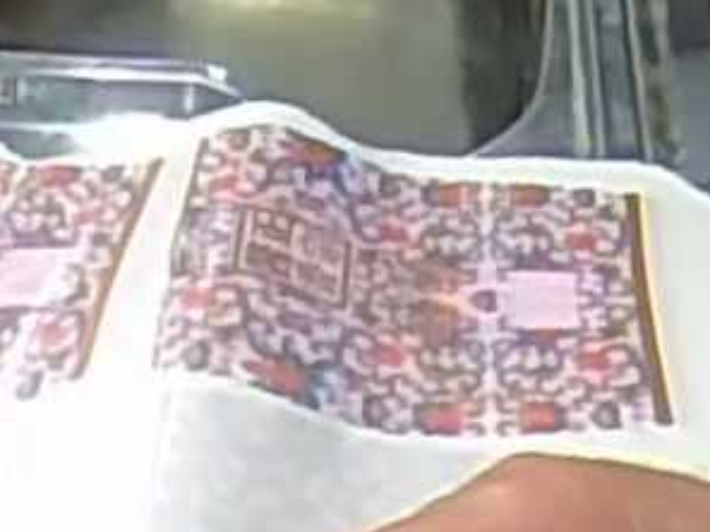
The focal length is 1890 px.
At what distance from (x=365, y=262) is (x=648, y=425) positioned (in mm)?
105

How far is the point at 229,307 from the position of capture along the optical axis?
1.733ft

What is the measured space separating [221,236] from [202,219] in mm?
12

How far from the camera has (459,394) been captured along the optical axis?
52.8cm

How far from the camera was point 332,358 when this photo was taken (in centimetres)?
52.9

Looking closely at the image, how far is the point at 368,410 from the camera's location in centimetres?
51.5

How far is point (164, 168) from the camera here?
23.81 inches

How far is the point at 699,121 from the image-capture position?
0.67m

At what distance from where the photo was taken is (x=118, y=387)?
505mm

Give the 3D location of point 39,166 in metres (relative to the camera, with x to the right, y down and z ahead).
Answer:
(-0.104, -0.033, 0.625)

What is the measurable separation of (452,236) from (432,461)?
0.11m

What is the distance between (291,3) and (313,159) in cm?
38.3

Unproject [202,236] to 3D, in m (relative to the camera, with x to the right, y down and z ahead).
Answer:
(-0.045, -0.009, 0.559)

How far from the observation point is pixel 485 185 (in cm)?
61.6

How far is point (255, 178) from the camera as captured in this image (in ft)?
1.92

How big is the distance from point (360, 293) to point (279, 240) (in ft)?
0.10

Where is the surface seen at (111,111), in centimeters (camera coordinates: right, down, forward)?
(-8.2, -5.2, 63.7)
